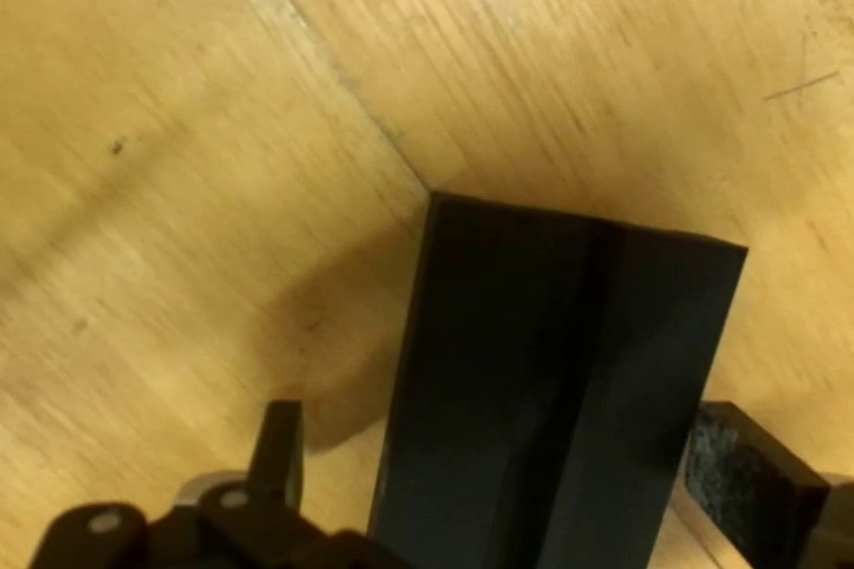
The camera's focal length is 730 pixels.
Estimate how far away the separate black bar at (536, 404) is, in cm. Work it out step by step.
True span: about 6.4 cm
Endpoints: (398, 377), (686, 435)
Span in the image = sqrt((686 - 398)^2 + (435 - 377)^2) = 294 px
Distance from the camera = focal length * true span / span in the image = 730 * 6.4 / 294 = 15.9 cm
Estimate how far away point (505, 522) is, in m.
0.159
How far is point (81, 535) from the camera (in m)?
0.101
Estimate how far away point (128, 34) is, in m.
0.143
